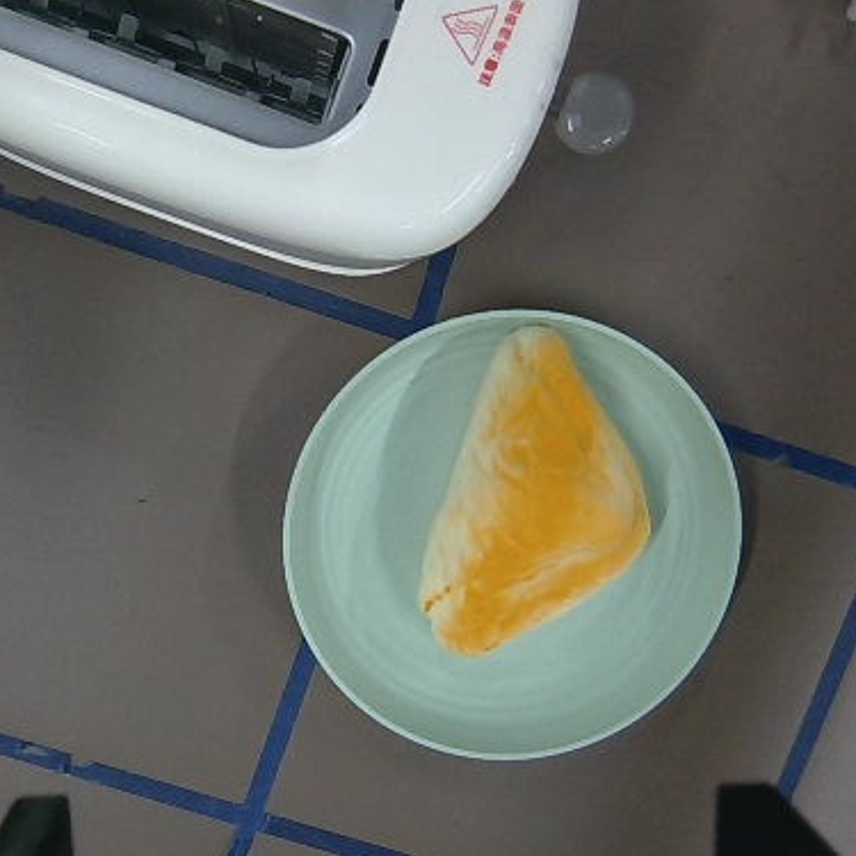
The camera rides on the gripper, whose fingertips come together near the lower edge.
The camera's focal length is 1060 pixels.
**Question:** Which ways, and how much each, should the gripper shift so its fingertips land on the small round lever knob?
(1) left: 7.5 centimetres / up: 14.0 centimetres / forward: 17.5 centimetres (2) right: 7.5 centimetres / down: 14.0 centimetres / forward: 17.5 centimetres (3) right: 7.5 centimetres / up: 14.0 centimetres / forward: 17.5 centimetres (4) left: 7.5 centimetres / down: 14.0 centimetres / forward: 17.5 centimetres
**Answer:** 3

